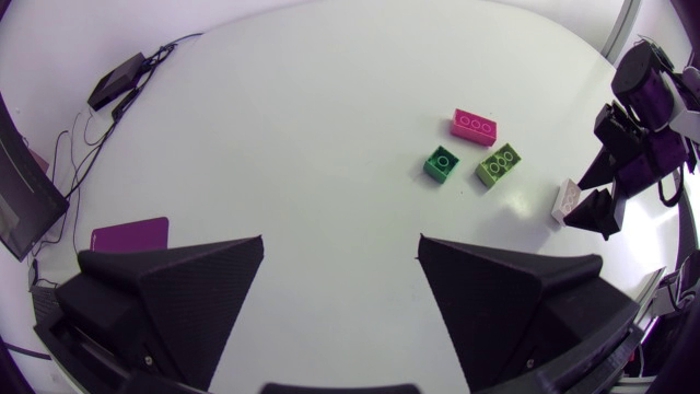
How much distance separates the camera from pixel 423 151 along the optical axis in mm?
302

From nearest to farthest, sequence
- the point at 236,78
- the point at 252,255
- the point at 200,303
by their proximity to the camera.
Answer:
1. the point at 200,303
2. the point at 252,255
3. the point at 236,78

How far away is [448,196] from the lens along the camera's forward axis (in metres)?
0.271

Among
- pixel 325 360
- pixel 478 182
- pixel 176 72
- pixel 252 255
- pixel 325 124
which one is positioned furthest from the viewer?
pixel 176 72

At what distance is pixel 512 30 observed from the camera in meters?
0.441

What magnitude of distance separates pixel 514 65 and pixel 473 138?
26.4cm

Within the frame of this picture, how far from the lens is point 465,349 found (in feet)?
0.207

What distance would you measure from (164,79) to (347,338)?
65.8cm

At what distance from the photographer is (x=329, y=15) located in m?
0.492

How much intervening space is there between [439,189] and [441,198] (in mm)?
11

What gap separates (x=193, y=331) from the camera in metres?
0.053

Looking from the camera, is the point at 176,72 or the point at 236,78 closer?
the point at 236,78

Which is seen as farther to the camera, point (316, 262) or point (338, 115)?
point (338, 115)

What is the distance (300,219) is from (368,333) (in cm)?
14.6

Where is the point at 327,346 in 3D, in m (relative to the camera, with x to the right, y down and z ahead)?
(-0.011, 0.171, 0.212)

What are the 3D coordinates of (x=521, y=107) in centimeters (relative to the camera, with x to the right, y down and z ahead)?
(30.6, -11.8, 32.1)

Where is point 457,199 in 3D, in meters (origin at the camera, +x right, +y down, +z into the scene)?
(0.140, 0.025, 0.268)

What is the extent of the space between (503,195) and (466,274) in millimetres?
253

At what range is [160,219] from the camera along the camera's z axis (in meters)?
0.295

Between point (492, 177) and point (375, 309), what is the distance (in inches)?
7.76

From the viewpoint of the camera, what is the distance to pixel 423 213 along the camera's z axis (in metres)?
0.266

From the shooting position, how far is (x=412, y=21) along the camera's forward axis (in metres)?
0.455

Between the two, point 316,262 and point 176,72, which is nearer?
point 316,262
